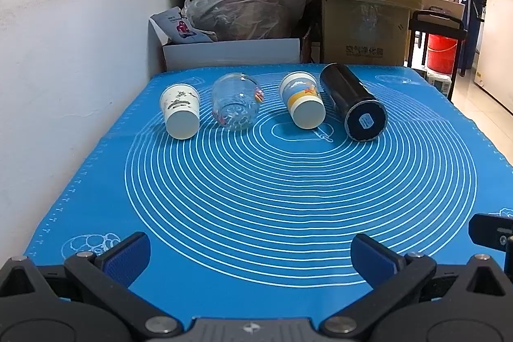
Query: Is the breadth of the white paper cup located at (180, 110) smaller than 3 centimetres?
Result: No.
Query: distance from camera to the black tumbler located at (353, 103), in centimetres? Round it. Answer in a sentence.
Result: The distance from the camera to the black tumbler located at (353, 103) is 40 centimetres.
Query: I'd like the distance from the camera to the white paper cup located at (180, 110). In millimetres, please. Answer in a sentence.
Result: The estimated depth of the white paper cup located at (180, 110) from the camera is 428 millimetres.
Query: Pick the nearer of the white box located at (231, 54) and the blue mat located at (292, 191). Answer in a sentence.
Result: Of the white box located at (231, 54) and the blue mat located at (292, 191), the camera is closer to the blue mat.
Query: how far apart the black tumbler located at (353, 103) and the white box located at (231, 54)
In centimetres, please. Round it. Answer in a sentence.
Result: The vector from the black tumbler located at (353, 103) to the white box located at (231, 54) has a length of 43 centimetres.
